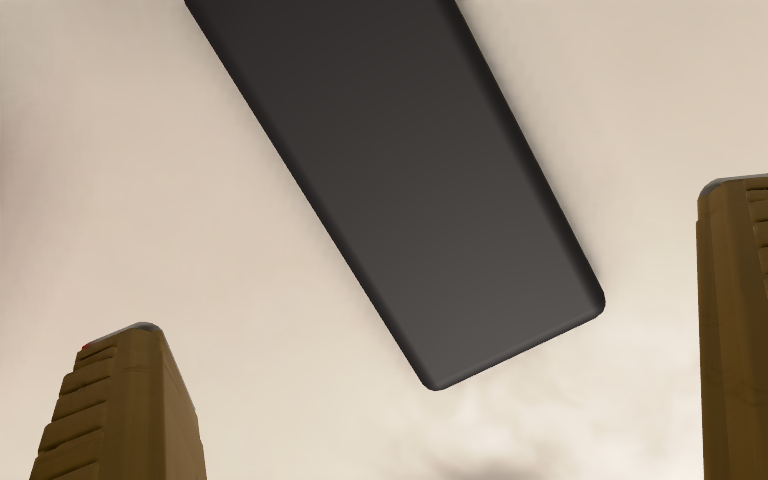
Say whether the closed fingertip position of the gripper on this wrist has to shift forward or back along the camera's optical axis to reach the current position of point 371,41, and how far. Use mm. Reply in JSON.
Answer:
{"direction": "forward", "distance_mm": 73}

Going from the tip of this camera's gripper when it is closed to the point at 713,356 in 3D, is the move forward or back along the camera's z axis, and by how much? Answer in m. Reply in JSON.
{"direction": "back", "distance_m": 0.070}

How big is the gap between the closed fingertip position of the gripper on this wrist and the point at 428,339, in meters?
0.111

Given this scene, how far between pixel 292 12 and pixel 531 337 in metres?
0.146

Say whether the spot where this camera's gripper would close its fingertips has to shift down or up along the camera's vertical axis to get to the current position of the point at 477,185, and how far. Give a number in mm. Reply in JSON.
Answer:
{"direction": "up", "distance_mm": 35}

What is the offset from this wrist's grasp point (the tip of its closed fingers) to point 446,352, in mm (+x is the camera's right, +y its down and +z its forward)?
(13, 28, 110)

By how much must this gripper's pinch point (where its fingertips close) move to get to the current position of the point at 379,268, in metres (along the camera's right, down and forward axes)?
(-0.012, -0.005, 0.100)

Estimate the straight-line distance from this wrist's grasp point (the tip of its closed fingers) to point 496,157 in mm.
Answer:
99

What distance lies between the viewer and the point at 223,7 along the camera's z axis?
23.8 cm

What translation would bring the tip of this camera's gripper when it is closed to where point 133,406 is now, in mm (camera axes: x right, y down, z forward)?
(-55, 14, -39)

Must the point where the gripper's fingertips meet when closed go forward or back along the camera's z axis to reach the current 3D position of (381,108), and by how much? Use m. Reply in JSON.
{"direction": "forward", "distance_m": 0.080}

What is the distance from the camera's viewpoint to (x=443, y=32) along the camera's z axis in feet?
0.782

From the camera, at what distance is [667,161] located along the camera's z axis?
0.265 metres

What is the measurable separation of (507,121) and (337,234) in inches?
2.86

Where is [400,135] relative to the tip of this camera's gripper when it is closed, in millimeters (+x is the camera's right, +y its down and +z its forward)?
(-5, -52, 83)

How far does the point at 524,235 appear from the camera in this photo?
0.261 metres

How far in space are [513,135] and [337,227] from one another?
0.232ft

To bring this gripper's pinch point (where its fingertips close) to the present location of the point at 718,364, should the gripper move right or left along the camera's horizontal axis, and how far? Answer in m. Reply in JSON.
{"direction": "right", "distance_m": 0.034}

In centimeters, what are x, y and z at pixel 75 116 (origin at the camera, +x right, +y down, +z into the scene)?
(-11.4, -4.6, 26.7)

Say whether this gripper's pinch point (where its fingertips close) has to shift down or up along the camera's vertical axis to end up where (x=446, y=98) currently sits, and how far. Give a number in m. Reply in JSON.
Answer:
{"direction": "up", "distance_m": 0.064}
